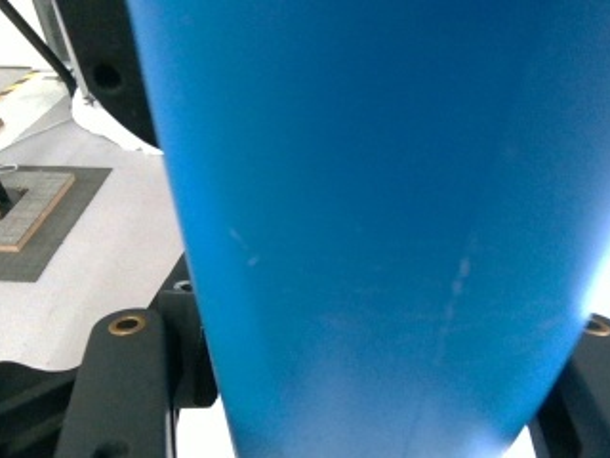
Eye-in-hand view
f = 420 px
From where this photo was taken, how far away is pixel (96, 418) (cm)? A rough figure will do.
around 6 cm
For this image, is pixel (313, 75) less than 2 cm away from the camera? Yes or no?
no
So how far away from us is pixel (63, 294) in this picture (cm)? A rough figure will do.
around 111 cm
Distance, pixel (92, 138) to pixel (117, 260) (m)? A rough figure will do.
around 0.83 m
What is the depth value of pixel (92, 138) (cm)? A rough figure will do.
around 178 cm
